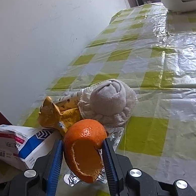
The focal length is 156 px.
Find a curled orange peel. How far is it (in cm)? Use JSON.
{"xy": [85, 143], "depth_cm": 11.5}
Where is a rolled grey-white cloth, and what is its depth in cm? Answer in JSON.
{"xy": [111, 97], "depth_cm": 20.8}
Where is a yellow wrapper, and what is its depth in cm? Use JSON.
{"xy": [55, 115], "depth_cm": 21.9}
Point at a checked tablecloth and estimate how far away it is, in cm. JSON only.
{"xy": [182, 92], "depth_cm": 19.7}
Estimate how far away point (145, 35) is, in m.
0.390
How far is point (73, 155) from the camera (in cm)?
11.6
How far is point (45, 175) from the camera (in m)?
0.078
